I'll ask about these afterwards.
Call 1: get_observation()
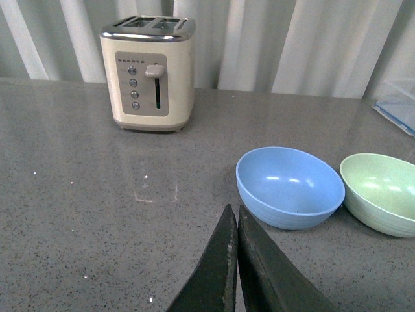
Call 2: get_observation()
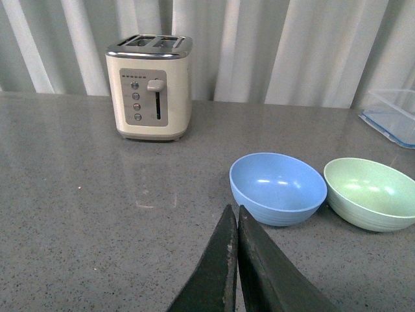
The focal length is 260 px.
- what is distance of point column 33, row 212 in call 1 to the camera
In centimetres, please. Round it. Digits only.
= 32
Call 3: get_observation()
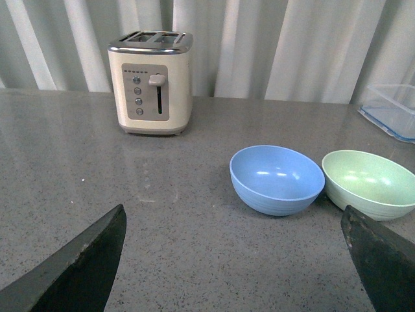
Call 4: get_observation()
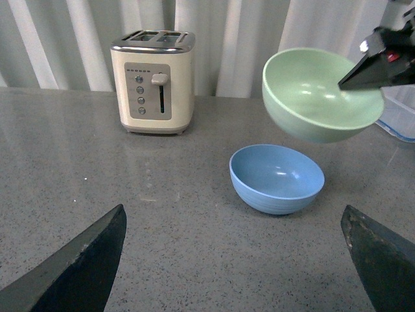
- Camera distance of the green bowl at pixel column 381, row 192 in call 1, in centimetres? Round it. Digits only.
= 37
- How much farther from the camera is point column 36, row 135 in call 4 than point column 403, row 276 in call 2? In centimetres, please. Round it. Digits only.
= 25
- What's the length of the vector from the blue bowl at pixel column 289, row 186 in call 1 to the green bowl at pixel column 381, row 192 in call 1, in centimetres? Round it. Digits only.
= 13
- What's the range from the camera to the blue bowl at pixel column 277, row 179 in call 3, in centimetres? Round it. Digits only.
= 41
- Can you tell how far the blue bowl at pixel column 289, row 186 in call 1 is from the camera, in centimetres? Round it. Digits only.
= 37
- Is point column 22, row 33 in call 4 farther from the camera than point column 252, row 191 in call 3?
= yes
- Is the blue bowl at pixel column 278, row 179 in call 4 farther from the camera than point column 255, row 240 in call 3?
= yes
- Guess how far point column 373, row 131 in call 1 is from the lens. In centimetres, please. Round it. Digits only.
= 57
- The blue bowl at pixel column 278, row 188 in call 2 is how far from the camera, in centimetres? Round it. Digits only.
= 41
